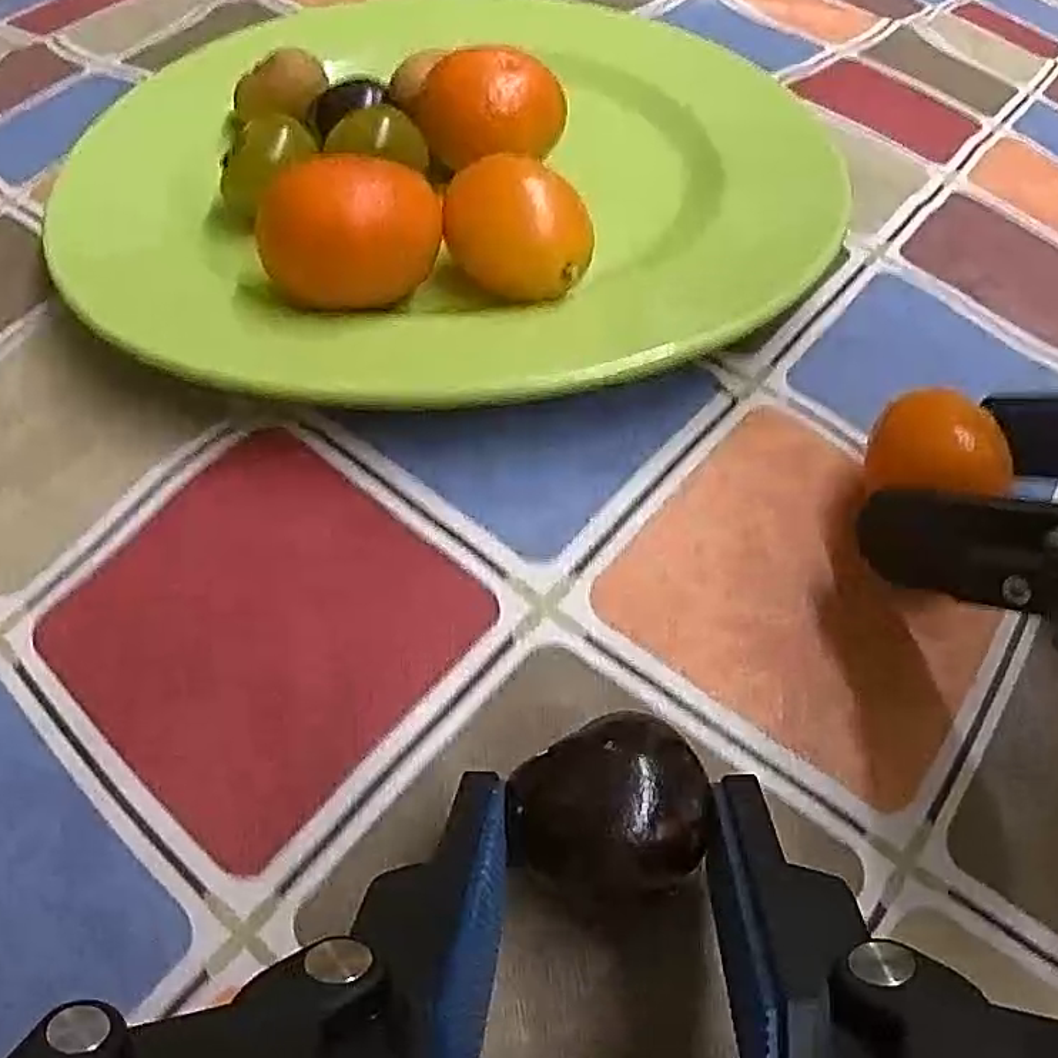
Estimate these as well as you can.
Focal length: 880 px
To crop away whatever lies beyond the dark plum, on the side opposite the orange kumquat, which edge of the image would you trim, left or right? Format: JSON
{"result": "left"}
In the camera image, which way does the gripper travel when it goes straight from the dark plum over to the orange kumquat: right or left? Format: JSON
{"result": "right"}
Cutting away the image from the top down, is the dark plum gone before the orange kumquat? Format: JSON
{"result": "no"}
